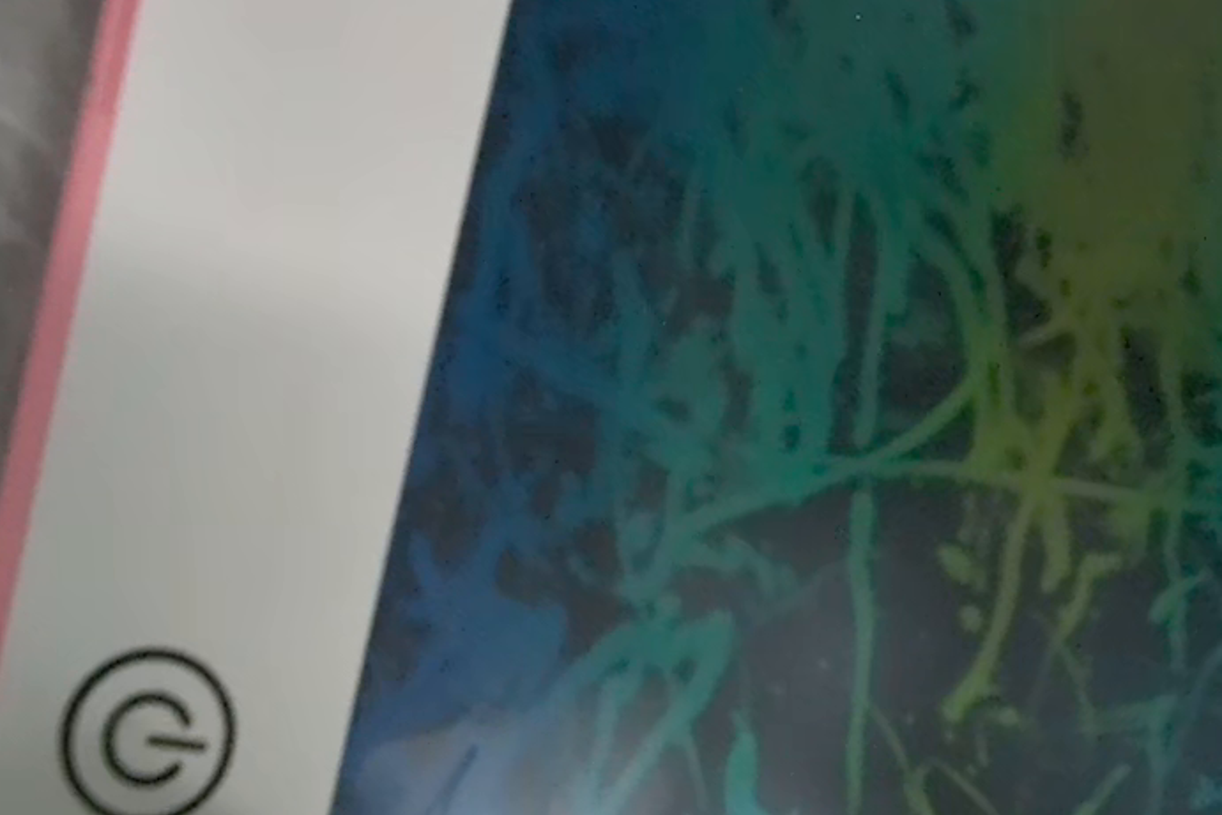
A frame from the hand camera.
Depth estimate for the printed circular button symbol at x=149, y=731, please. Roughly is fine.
4 inches
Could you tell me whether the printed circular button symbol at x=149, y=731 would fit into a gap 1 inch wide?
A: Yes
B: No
A: Yes
